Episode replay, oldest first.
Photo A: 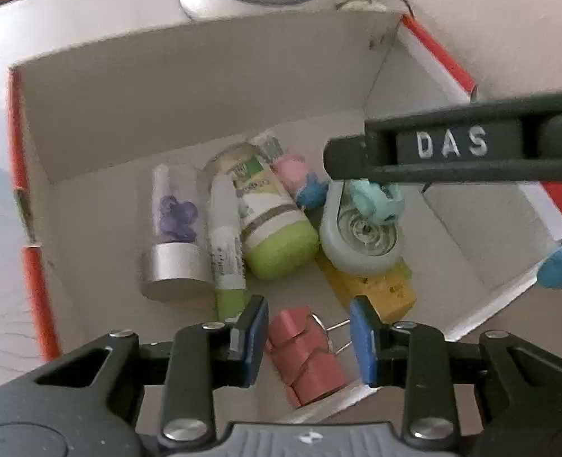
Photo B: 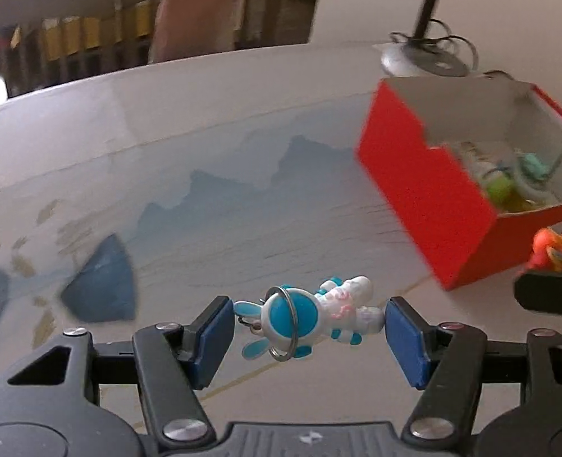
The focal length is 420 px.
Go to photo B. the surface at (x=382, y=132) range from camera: 16.6 in.
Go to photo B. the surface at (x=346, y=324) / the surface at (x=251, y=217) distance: 10.2 in.
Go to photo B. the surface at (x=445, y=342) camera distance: 4.1 in.
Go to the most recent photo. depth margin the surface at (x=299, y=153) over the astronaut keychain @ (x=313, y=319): 13.0 in.
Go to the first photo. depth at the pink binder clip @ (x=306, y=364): 8.1 in.
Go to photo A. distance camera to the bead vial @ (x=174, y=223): 8.1 in.
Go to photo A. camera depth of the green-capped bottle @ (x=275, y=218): 9.2 in.
